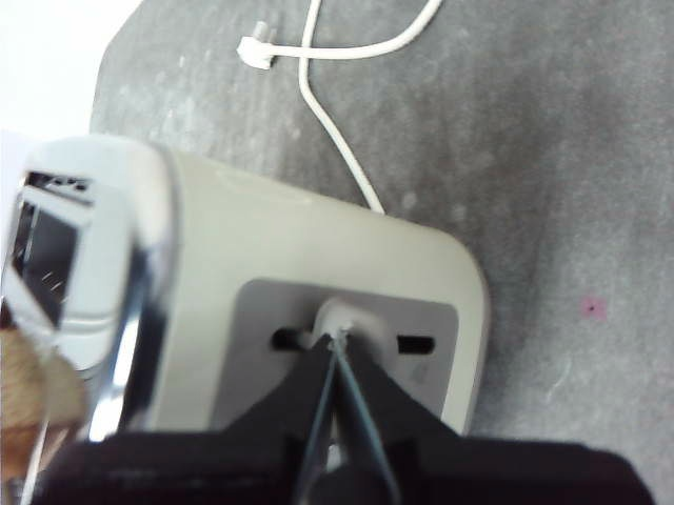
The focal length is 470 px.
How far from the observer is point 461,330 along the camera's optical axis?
0.209 meters

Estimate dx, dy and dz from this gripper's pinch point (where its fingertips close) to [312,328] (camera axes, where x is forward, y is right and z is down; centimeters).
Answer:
(1.9, -1.1, -0.1)

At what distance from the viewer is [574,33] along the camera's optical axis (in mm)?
238

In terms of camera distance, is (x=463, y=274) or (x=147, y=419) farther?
(x=463, y=274)

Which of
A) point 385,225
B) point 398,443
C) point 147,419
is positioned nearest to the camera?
point 398,443

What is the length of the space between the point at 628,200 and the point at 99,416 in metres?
0.215

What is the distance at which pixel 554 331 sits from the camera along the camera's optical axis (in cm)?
22.2

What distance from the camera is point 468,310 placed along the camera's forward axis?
213 mm

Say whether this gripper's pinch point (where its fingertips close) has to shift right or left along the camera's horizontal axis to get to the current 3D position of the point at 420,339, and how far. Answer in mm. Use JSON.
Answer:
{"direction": "right", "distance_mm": 30}

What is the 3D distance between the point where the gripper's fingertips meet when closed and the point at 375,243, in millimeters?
59

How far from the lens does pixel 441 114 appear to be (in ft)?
0.960

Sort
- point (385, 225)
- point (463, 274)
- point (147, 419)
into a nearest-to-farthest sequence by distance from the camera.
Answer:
point (147, 419)
point (385, 225)
point (463, 274)

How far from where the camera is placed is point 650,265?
19.8 cm

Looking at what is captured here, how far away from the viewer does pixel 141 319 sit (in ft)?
0.409

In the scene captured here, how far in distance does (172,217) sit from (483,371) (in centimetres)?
18.1

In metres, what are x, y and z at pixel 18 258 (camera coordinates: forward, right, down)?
(0.242, -0.166, 0.004)

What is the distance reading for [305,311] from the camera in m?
0.150

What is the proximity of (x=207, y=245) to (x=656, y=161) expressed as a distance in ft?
0.613

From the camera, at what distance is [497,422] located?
236 millimetres

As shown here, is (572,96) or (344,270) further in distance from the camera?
(572,96)

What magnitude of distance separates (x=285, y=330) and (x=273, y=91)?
1.159 feet

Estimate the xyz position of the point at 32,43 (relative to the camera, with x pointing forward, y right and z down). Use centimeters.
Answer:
(89.1, -58.9, -39.1)

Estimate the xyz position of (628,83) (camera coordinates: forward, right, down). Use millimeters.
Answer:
(215, 127, -76)

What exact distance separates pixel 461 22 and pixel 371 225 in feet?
0.581

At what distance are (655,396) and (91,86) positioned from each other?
3.554 ft

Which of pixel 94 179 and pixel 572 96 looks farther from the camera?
pixel 572 96

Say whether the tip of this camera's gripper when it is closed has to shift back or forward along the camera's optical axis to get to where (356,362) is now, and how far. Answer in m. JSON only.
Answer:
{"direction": "back", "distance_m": 0.024}
